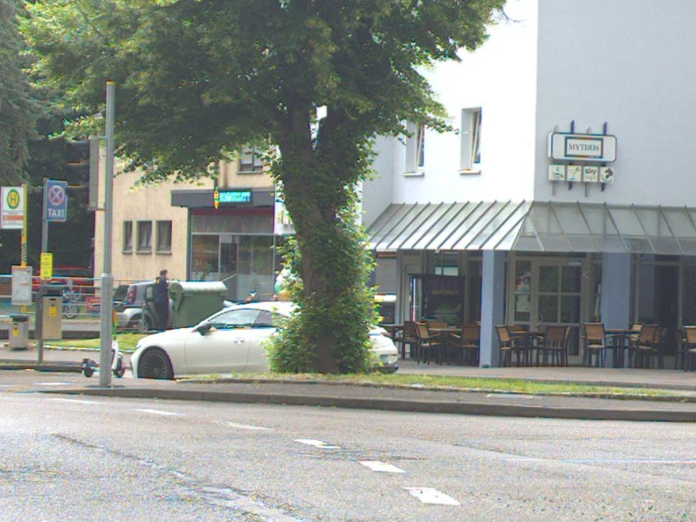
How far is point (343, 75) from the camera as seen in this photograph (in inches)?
1475

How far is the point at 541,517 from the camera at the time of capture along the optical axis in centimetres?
1775

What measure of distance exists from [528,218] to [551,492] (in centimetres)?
3740

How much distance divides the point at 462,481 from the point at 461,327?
3929 cm

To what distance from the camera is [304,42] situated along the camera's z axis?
37.0 metres

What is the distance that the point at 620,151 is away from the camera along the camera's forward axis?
56.6 metres

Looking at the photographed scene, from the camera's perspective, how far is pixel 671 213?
57278 millimetres

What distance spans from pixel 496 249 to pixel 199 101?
24.9 m

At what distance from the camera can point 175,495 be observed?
18.6 metres

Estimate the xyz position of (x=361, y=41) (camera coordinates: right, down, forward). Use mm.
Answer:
(181, -2988, 38436)

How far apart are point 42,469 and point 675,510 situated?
4919 millimetres

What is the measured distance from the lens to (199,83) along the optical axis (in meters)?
37.9

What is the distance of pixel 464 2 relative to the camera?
3875 cm

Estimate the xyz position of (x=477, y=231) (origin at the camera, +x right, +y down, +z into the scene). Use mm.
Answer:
(2680, -604, 58049)

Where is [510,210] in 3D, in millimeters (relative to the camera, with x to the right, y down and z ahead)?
(3355, -1033, 57806)

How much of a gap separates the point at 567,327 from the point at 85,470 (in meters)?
37.1

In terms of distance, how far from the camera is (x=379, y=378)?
120 feet
